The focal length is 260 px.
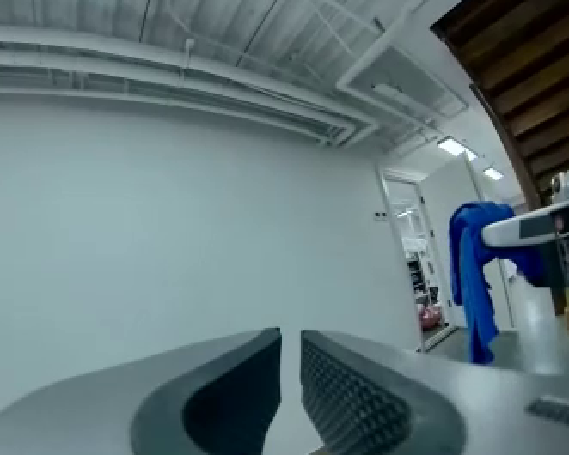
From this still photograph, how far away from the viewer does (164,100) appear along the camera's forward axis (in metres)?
1.509

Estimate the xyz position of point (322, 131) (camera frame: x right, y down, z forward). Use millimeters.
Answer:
(353, -895, 2300)

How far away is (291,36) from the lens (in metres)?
1.630

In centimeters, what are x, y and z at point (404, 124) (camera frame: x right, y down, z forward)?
(139.1, -117.5, 269.3)

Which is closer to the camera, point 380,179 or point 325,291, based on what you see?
point 325,291

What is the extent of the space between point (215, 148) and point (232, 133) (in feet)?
0.746

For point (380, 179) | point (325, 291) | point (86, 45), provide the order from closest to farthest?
point (86, 45)
point (325, 291)
point (380, 179)

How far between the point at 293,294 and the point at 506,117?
99.36 inches

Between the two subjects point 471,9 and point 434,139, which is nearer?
point 471,9

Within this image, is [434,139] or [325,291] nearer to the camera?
[325,291]

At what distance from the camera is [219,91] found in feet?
5.136

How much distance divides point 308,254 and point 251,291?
53.8cm

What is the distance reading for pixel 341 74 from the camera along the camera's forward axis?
205.4 centimetres

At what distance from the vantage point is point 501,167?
145.63 inches

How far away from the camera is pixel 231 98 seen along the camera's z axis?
188.1cm

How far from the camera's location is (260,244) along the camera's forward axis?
177.6 centimetres

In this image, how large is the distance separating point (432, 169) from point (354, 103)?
1.963m

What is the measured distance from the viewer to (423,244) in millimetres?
3252

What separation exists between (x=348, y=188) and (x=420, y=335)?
65.00 inches

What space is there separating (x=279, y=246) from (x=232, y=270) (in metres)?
0.391

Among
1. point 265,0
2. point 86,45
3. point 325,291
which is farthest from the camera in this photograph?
point 325,291

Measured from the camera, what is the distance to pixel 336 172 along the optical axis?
2427mm

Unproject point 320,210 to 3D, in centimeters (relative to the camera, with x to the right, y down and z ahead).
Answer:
(30.3, -14.3, 216.7)
